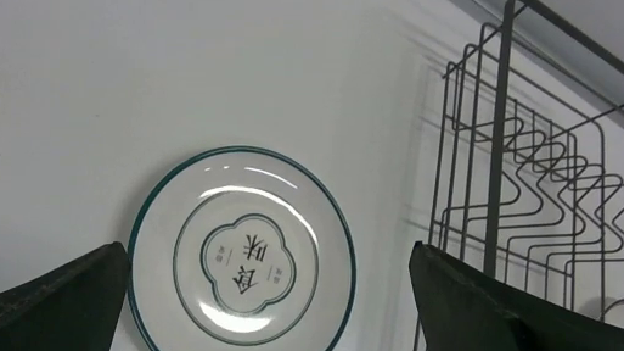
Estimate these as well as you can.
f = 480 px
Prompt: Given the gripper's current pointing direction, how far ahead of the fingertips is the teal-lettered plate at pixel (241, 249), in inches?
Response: 5 inches.

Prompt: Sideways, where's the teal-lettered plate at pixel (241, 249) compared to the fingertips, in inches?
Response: 1 inch left.

